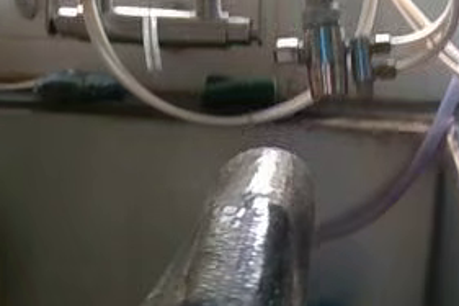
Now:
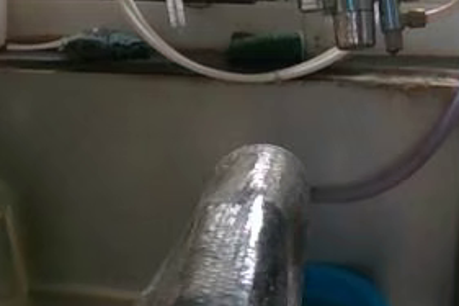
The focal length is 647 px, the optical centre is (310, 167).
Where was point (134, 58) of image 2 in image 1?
[109, 99]
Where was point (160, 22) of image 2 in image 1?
[136, 64]
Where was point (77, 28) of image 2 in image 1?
[52, 69]
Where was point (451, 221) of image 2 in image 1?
[420, 261]
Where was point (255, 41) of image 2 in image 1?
[230, 85]
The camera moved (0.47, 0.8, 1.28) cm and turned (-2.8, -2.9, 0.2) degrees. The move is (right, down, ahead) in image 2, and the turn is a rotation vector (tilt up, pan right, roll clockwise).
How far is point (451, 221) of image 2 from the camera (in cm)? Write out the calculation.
Same point in image 1: (420, 261)
Lens distortion: small
Corrected for the turn = (420, 261) rotated by (2.8, 2.9, -0.2) degrees = (454, 229)
Disparity in y = 229 - 221 = 8 px, too small to triangulate
Depth by eye: about 52.6 cm
